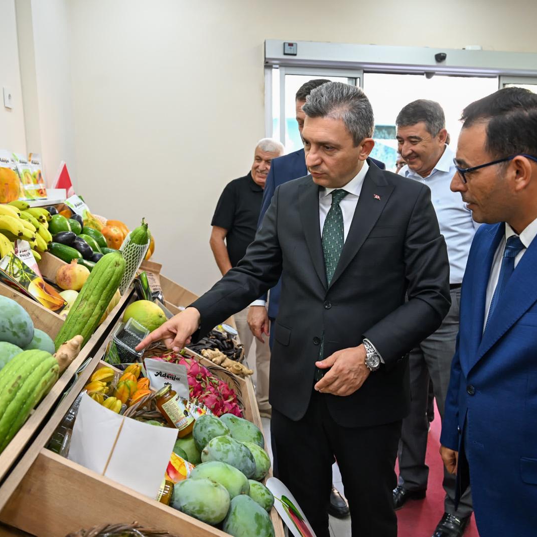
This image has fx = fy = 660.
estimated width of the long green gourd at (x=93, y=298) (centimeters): 6.8
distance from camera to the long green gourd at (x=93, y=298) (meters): 1.461
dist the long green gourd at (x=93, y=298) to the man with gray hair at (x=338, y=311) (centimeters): 60.7
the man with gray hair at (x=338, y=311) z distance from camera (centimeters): 170.9
